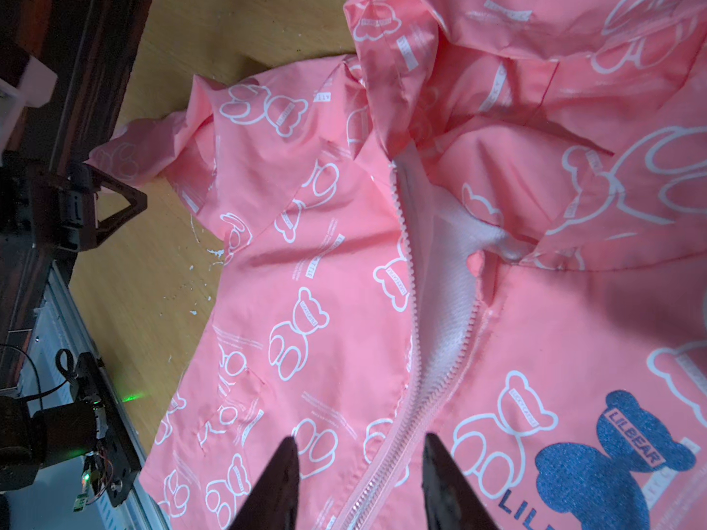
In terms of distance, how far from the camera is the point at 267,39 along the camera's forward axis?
0.31 m

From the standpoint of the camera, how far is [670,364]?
0.14 meters

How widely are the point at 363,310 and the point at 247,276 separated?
0.326ft

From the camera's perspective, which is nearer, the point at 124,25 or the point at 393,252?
the point at 393,252

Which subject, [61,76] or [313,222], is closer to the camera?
[313,222]

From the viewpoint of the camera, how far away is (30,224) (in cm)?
23.6

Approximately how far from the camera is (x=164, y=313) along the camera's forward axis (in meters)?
0.38

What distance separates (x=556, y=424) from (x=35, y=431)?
524 mm

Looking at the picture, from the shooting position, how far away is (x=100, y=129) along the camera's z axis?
52.1cm

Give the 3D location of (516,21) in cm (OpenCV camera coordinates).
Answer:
(9.0, -12.6, 18.3)

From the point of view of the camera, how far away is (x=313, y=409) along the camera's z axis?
0.24 meters

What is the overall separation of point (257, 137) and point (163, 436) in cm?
29.8

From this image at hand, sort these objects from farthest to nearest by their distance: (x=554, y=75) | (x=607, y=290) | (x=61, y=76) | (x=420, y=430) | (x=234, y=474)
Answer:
(x=61, y=76)
(x=234, y=474)
(x=420, y=430)
(x=554, y=75)
(x=607, y=290)

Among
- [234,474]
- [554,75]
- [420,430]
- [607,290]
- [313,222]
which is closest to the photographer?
[607,290]

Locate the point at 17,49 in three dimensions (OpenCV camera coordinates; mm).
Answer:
(-242, -144, 229)

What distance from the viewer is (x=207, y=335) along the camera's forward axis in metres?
0.30

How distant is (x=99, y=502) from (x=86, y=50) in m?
0.59

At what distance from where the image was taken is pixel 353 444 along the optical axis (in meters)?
0.23

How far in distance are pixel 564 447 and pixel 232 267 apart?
0.24 metres

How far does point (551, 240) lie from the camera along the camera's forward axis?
5.94 inches

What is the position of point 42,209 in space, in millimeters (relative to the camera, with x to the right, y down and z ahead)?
(-231, -38, 237)

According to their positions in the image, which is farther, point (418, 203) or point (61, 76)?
point (61, 76)

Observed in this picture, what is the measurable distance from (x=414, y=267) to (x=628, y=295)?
0.298 ft
